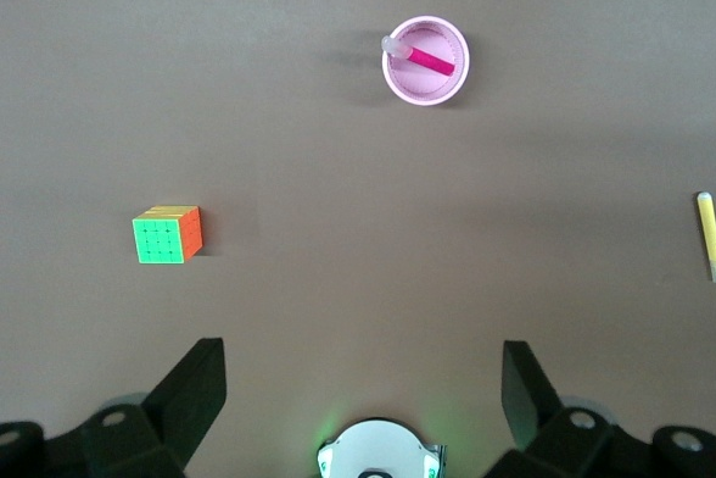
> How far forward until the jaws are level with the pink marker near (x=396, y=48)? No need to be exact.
Approximately 33 centimeters.
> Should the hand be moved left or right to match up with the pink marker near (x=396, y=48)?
Right!
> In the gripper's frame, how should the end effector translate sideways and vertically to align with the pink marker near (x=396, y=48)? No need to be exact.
Right 1 centimeter / up 18 centimeters.
